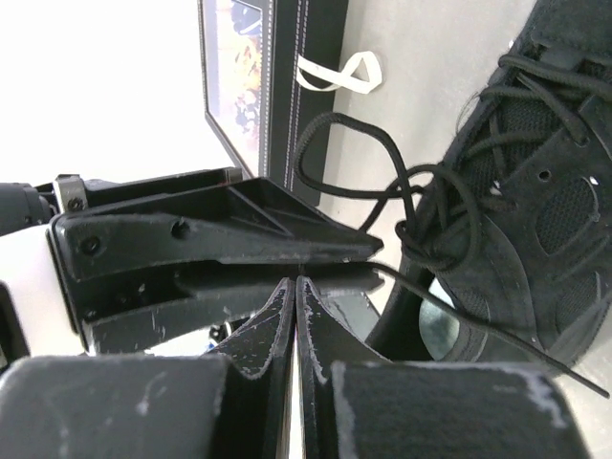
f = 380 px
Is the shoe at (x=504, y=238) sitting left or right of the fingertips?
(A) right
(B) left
(A)
